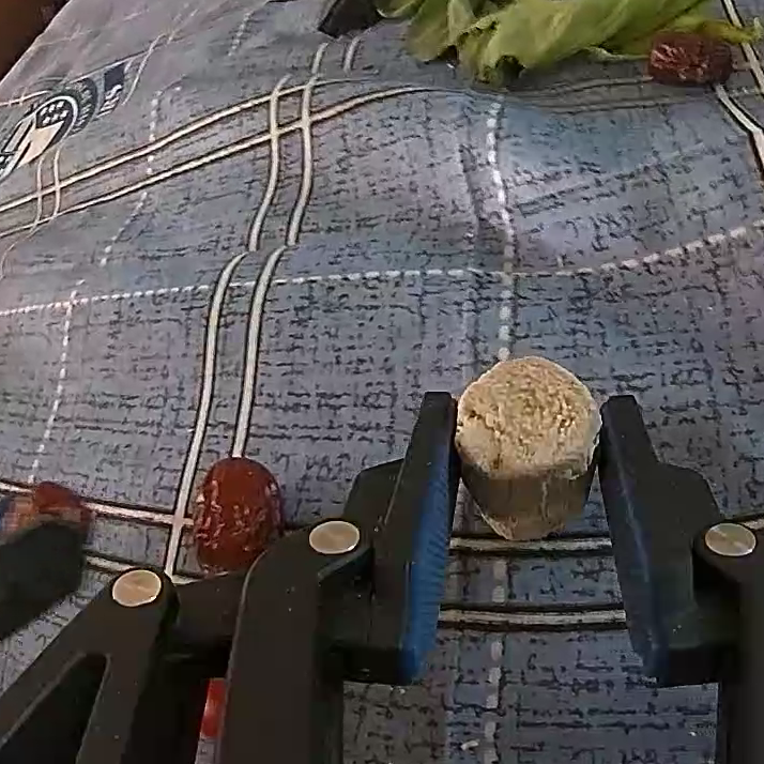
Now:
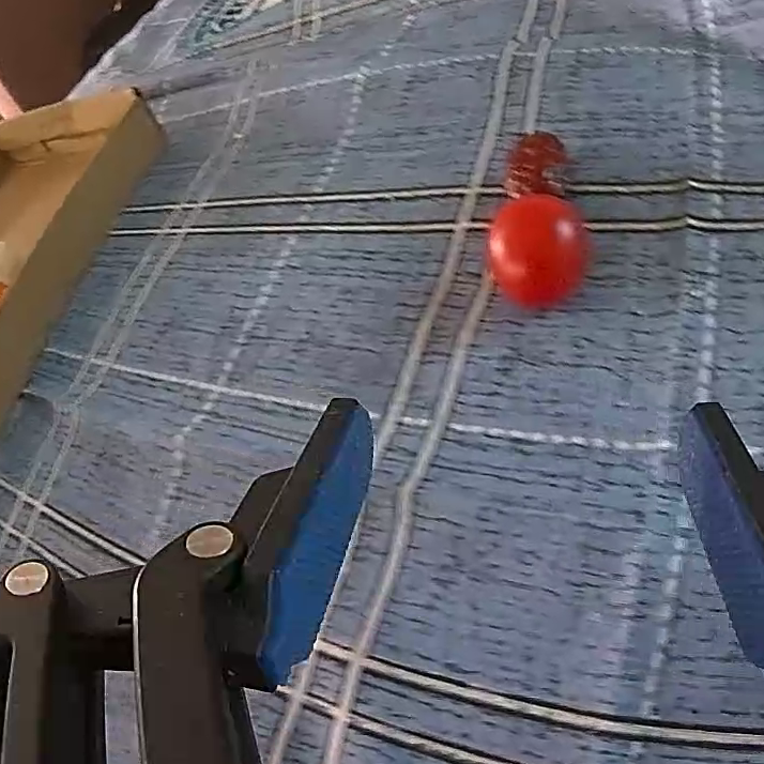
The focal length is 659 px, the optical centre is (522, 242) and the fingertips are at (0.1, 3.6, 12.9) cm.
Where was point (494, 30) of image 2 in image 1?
[225, 224]
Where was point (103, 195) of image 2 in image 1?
out of view
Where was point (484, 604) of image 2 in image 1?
out of view
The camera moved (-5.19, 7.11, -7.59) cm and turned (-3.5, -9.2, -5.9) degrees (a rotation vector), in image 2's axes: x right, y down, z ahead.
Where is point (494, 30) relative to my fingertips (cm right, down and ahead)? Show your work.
In image 1: (225, 224)
Lens distortion: too large to triangulate
Depth ≈ 29.1 cm
Right of the camera ≈ -1.2 cm
Down from the camera ≈ -9.7 cm
Offset = (right, down, depth) - fingertips = (-1.2, -9.7, 29.1) - (0.1, 3.6, 12.9) = (-1.3, -13.3, 16.2) cm
Between the fingers? no
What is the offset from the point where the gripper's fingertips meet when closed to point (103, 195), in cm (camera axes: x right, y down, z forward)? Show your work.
In image 1: out of view, so can't triangulate
Depth ≈ 28.1 cm
Right of the camera ≈ -20.9 cm
Down from the camera ≈ -2.3 cm
Offset = (right, down, depth) - fingertips = (-20.9, -2.3, 28.1) - (0.1, 3.6, 12.9) = (-21.0, -5.9, 15.2) cm
Between the fingers? no
